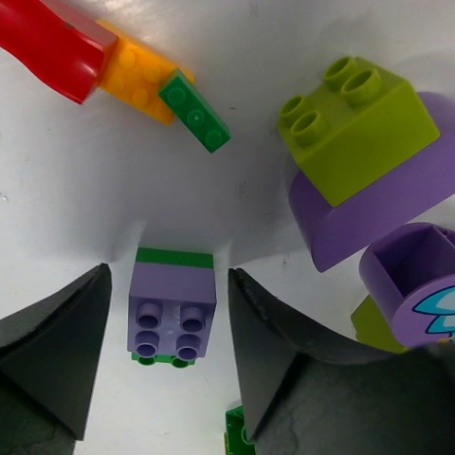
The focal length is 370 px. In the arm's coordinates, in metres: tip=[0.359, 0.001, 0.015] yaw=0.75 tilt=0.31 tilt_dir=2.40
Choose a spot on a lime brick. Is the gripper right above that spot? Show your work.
Lime brick: pixel (355, 123)
Where the gripper would land: (167, 273)
Gap right in the image ≈ 0.050 m
Gap up in the image ≈ 0.068 m
Image right, in the arm's axes = (cos(yaw), sin(yaw)) = (cos(0.75), sin(0.75)) = (0.732, 0.682)
Image up, in the arm's axes = (-sin(yaw), cos(yaw)) = (-0.682, 0.732)
Move = gap right × image right + gap up × image up = 0.050 × (0.732, 0.682) + 0.068 × (-0.682, 0.732) = (-0.010, 0.084) m
Goal = tip + move = (0.359, 0.001) + (-0.010, 0.084) = (0.349, 0.085) m
Length of the move = √((-0.010)² + 0.084²) = 0.085 m
Lined up (within 0.02 m)? 0.085 ≥ 0.02, so no
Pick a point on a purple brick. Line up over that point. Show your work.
Purple brick: pixel (172, 308)
Where the gripper would land: (167, 273)
Gap right in the image ≈ 0.004 m
Gap up in the image ≈ -0.001 m
Image right, in the arm's axes = (cos(yaw), sin(yaw)) = (cos(0.75), sin(0.75)) = (0.732, 0.682)
Image up, in the arm's axes = (-sin(yaw), cos(yaw)) = (-0.682, 0.732)
Move = gap right × image right + gap up × image up = 0.004 × (0.732, 0.682) + (-0.001) × (-0.682, 0.732) = (0.004, 0.002) m
Goal = tip + move = (0.359, 0.001) + (0.004, 0.002) = (0.363, 0.003) m
Length of the move = √(0.004² + 0.002²) = 0.004 m
Lined up already (within 0.02 m)? 0.004 < 0.02, so yes
